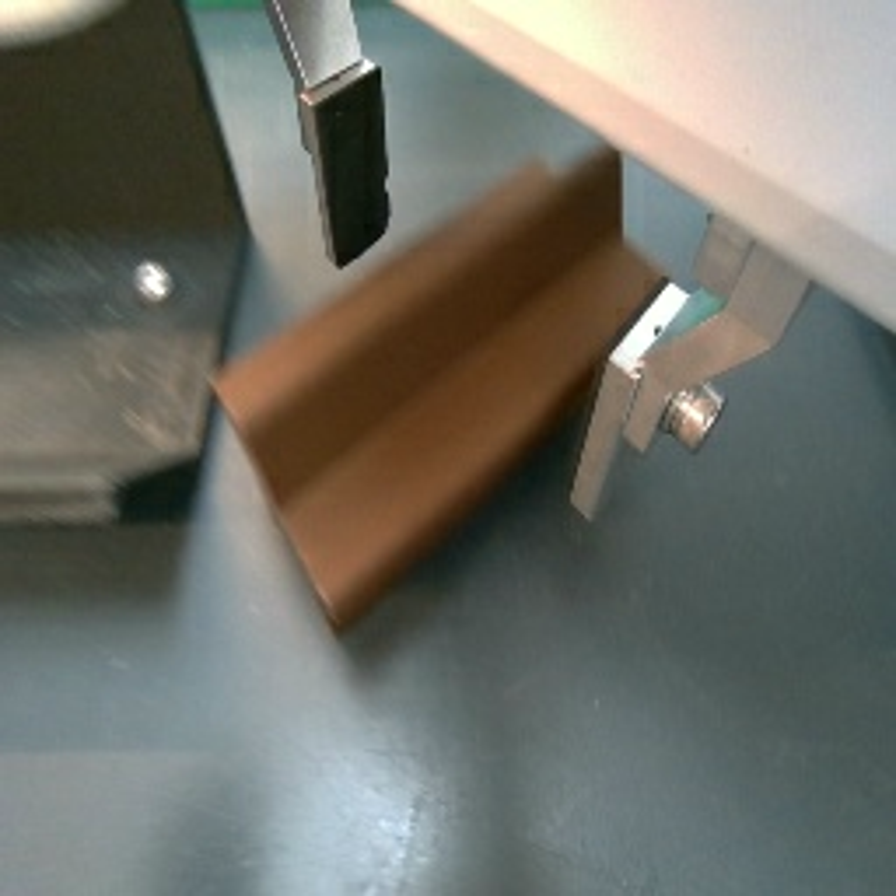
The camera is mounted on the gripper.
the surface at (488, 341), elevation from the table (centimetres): 3
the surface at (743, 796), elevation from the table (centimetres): 0
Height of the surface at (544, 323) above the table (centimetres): 3
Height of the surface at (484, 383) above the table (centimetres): 3
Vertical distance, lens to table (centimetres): 13
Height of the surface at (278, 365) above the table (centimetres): 4
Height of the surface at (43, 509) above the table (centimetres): 4
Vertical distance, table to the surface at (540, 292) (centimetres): 4
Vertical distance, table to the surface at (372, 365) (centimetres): 4
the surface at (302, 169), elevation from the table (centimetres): 0
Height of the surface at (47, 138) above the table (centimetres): 3
